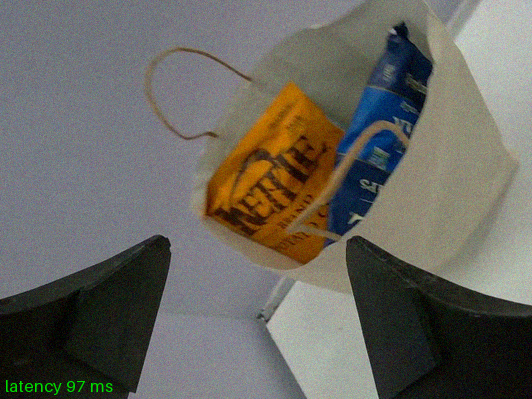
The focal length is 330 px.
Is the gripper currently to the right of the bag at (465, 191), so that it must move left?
No
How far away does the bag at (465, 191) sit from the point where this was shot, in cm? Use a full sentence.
The depth of the bag at (465, 191) is 32.6 centimetres.
